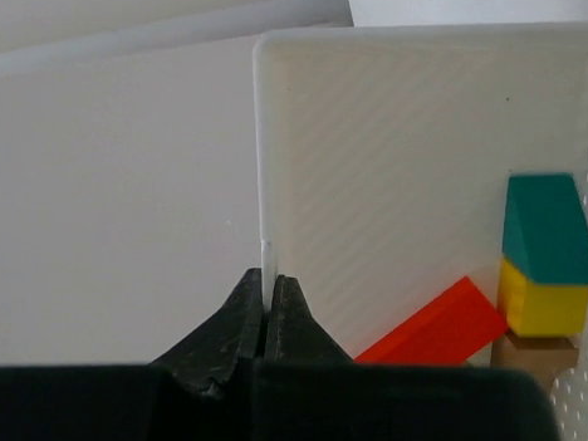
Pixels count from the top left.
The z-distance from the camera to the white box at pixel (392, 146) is 17.9 cm.
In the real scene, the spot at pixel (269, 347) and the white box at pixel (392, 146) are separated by 11.2 cm, point to point.
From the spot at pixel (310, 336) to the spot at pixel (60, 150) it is 54.1 cm.
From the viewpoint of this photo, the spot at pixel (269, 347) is 8.7 cm away.
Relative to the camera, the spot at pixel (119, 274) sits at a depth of 53.9 cm.
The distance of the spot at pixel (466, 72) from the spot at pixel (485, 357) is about 11.5 cm.
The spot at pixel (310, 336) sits 9.2 cm from the camera.
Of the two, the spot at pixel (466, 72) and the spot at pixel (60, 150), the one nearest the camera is the spot at pixel (466, 72).
